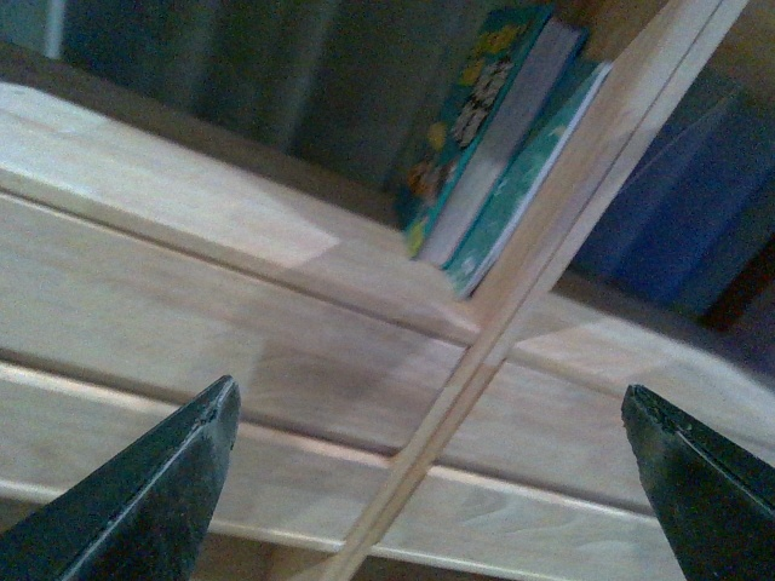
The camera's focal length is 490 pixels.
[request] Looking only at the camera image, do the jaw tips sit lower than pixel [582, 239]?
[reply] Yes.
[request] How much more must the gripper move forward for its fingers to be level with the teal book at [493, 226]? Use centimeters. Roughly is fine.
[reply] About 34 centimeters along the axis.
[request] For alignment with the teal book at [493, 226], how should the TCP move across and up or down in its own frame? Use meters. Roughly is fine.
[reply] The sideways and vertical offset from the gripper's axis to the teal book at [493, 226] is 0.09 meters right and 0.10 meters down.
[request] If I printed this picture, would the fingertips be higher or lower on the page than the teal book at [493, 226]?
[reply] In the picture, the fingertips appear lower than the teal book at [493, 226].
